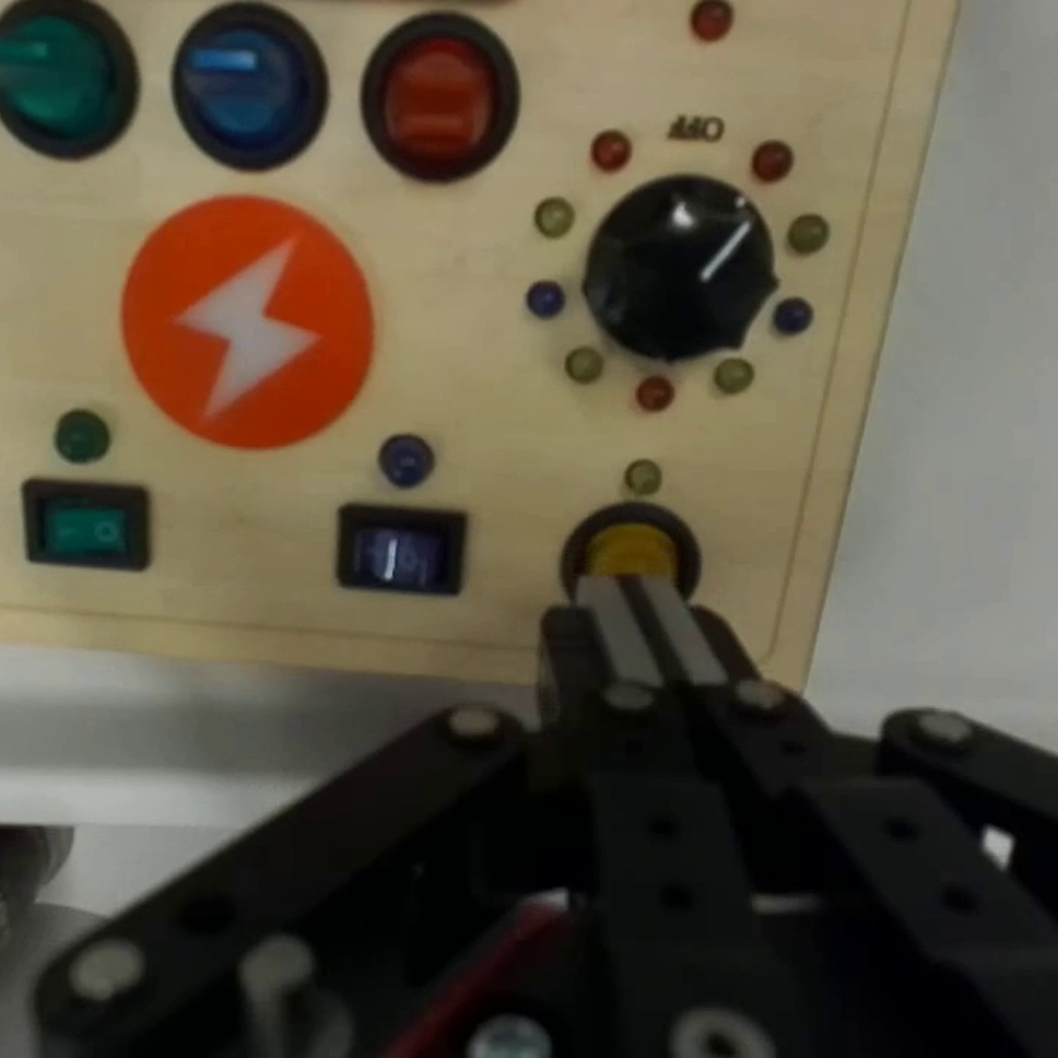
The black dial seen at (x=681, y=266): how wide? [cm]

2.5 cm

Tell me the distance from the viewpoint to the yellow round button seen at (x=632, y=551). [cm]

16.8 cm

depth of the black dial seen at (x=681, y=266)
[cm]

14.8 cm

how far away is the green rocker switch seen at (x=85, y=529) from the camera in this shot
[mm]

180 mm

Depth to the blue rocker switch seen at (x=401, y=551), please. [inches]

6.8 in

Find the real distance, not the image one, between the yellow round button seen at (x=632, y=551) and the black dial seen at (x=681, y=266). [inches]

1.8 in

